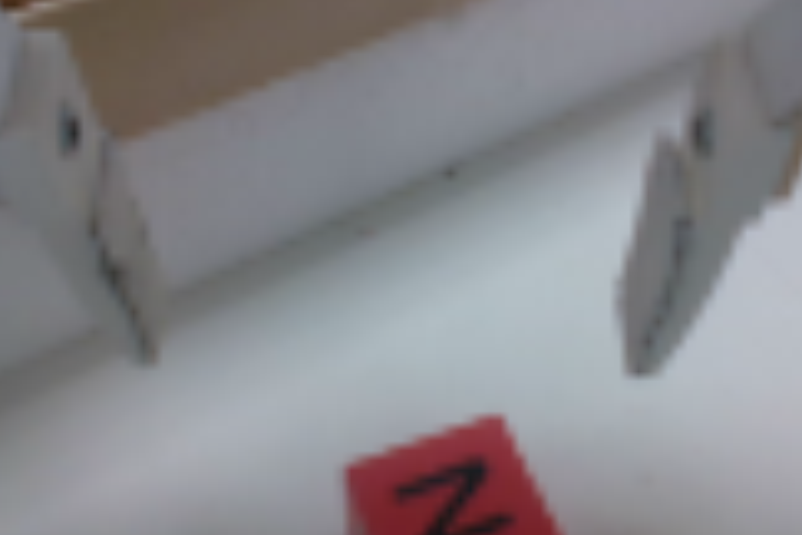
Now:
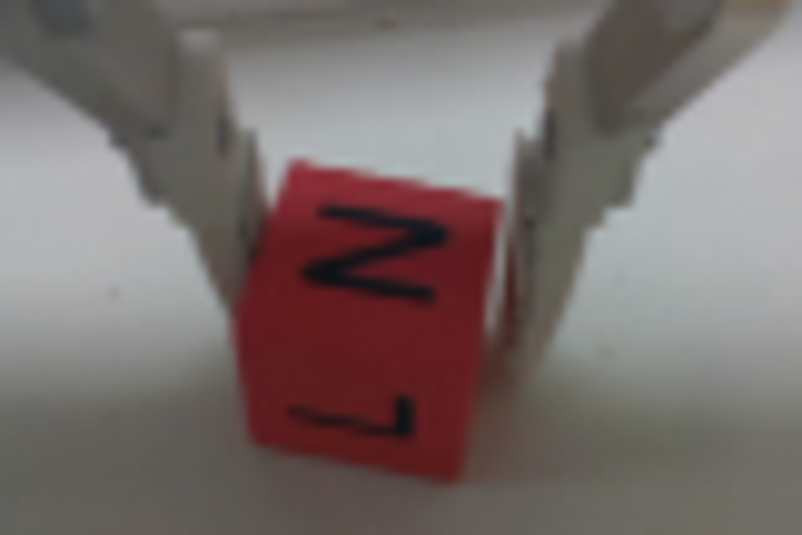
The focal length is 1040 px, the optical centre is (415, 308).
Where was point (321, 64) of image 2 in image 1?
[332, 279]
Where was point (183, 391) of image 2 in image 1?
out of view
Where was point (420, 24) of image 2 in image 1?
[393, 216]
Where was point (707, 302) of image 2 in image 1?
[700, 402]
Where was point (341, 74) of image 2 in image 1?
[351, 283]
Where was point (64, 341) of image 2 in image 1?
out of view
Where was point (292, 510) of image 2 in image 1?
out of view
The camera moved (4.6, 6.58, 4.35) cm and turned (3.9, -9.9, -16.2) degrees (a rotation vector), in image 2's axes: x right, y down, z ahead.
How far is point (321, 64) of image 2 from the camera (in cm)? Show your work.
Match in image 1: (332, 279)
Lens distortion: small
With the camera's turn undone = (332, 279) rotated by (-3.9, 9.9, 16.2) degrees = (511, 352)
Disparity in y = 352 − 64 = 288 px
Pixels from centre = 352 − 308 = 44 px
Depth = (focal length × move down − pixels from centre × move ahead) ÷ disparity = (1040 × 6.58 − 44 × 4.35) ÷ 288 = (6843.2 − 191.4) ÷ 288 = 6651.8 ÷ 288 = 23.1 cm
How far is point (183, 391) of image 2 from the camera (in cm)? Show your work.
Match in image 1: out of view, so can't triangulate
Depth ≈ 17.8 cm
